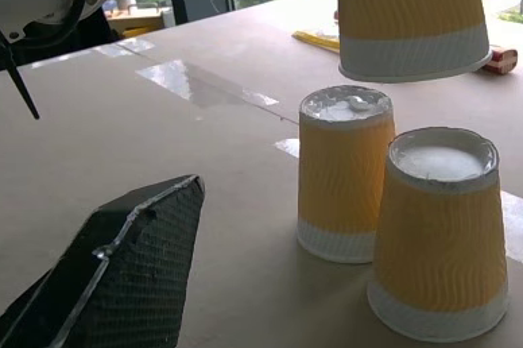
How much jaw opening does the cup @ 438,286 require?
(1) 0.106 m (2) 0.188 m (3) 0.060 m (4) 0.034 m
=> 3
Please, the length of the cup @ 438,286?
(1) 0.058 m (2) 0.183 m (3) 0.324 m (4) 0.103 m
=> 4
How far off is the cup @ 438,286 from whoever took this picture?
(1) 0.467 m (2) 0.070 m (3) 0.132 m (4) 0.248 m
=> 4
